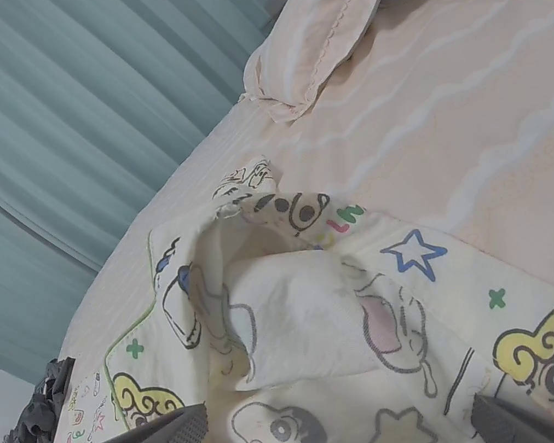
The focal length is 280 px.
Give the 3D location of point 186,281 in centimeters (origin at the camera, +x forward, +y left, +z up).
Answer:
(10.4, 3.4, -2.1)

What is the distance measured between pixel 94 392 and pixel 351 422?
0.39 meters

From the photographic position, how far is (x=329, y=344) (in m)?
0.10

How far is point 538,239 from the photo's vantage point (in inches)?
2.85

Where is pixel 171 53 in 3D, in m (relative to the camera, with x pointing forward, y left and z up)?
(1.276, 0.526, 0.809)

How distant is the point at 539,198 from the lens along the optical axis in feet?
0.26

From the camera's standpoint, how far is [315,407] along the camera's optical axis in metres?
0.09

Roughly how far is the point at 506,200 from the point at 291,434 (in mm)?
126

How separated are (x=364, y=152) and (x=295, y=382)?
155mm

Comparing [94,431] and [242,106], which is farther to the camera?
[242,106]

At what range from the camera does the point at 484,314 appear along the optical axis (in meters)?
0.07

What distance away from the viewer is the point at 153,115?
1.37 metres

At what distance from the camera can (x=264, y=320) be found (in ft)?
0.34

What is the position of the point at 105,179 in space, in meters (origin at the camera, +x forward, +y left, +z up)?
(1.443, 0.917, 0.244)

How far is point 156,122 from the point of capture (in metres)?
1.39

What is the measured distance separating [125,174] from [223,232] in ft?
5.19

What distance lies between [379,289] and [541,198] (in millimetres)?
76

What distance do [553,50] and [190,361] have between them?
27.5 cm

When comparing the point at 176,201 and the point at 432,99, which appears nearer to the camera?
the point at 432,99

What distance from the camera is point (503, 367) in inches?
2.34

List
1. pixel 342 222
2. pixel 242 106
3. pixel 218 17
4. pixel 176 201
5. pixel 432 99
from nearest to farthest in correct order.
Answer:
1. pixel 342 222
2. pixel 432 99
3. pixel 176 201
4. pixel 242 106
5. pixel 218 17

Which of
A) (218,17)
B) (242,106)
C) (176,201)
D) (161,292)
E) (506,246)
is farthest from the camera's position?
(218,17)

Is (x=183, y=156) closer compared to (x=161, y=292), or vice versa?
(x=161, y=292)
